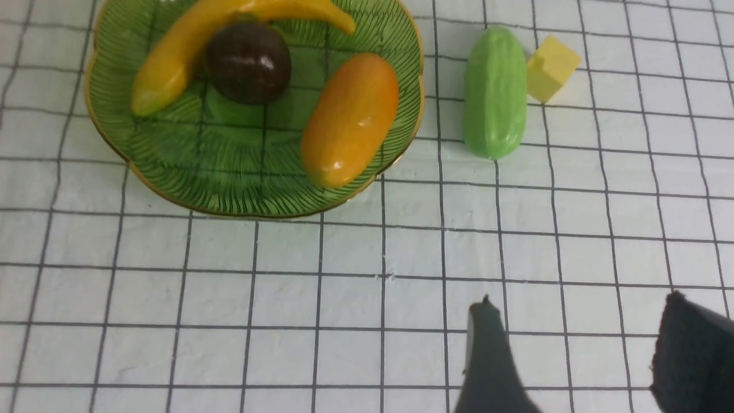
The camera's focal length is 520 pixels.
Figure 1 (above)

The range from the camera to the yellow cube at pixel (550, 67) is 441 mm.
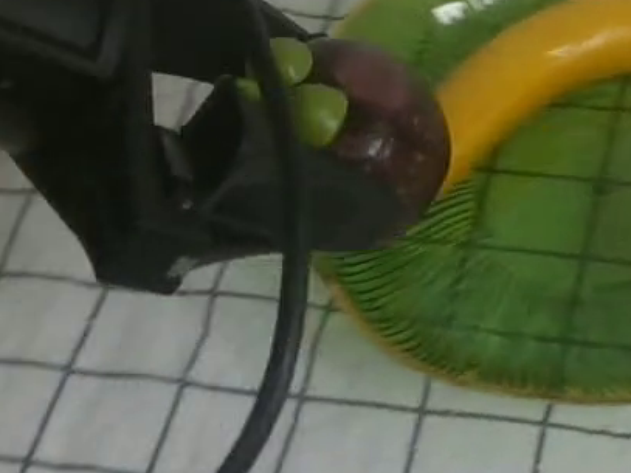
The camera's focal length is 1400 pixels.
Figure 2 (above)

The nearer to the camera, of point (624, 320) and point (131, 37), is point (131, 37).
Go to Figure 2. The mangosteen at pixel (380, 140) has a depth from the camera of 417 mm.
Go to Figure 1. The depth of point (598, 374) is 402 mm.
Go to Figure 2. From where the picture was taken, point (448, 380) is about 504 mm away.
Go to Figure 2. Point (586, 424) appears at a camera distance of 516 mm.
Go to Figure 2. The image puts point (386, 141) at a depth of 419 mm.
